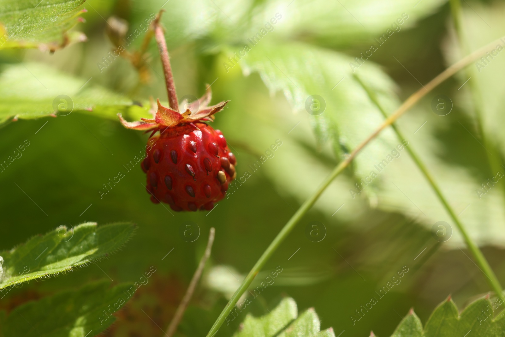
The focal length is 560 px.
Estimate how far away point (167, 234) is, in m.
0.101
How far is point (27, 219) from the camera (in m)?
0.090
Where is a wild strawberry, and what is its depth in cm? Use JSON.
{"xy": [184, 149], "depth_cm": 6.9}
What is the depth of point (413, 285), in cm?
10.5
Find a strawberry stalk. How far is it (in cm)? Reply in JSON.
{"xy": [165, 63], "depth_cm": 7.4}
